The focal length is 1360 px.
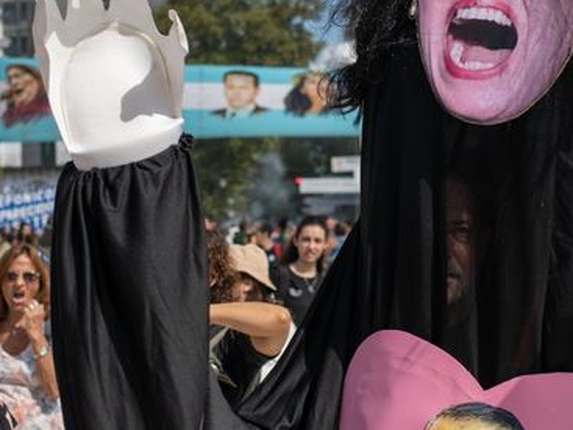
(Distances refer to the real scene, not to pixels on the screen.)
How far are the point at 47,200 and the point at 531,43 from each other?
863 inches

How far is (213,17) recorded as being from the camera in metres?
52.0

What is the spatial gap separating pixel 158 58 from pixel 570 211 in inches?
30.1

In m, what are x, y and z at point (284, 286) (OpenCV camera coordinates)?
(-0.01, 0.40, 7.53)

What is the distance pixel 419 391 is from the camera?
240 centimetres

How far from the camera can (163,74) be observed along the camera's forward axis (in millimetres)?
2129

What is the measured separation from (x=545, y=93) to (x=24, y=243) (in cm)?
413

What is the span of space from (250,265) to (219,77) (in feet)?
50.9

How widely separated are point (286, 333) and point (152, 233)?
8.89 feet

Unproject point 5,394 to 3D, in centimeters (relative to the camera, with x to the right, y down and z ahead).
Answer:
(-123, 78, 599)

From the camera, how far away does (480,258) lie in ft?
7.97

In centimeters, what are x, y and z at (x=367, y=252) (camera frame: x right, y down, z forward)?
(15, 7, 251)

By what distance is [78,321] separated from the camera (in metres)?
2.10

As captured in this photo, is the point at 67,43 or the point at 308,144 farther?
the point at 308,144

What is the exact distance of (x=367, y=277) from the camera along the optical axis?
98.5 inches

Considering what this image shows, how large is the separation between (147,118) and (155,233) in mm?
185

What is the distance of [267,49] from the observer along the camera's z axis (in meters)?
51.6

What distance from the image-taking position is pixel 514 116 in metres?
2.30

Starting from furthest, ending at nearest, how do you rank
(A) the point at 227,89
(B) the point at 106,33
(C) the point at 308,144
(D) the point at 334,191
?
1. (C) the point at 308,144
2. (D) the point at 334,191
3. (A) the point at 227,89
4. (B) the point at 106,33

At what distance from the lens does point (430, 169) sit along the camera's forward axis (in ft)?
7.85

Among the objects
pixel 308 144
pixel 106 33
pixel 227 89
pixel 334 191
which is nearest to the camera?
pixel 106 33

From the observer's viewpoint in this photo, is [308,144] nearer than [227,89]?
No
